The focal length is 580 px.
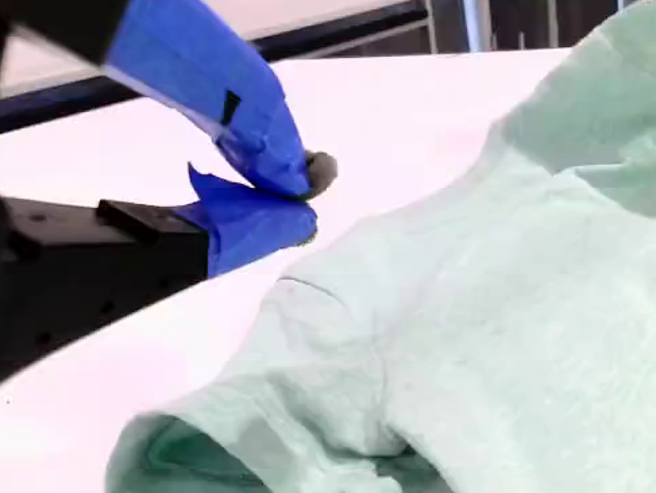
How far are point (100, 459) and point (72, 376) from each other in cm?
5.2

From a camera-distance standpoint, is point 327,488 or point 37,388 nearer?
point 327,488

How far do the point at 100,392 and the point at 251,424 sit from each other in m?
0.081

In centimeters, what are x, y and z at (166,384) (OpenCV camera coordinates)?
(-4.7, 4.5, 18.1)

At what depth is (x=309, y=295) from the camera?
0.189 meters

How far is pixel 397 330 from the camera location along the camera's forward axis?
0.161 meters

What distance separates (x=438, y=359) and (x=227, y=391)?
51 millimetres

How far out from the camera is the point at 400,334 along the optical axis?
15.8cm

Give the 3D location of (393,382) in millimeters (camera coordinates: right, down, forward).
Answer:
(15, 34, 133)

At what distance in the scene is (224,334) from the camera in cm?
20.1

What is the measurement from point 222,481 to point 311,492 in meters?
0.025

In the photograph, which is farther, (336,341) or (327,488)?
(336,341)

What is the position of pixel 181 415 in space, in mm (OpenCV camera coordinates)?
(-29, 37, 122)

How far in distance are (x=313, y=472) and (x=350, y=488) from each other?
0.011m

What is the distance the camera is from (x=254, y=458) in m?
0.120

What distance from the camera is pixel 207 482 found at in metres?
0.135

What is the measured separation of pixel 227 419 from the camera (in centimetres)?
12.3

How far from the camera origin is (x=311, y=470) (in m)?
0.124

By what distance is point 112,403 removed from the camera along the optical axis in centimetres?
17.8

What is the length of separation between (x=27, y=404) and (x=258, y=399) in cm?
9.8
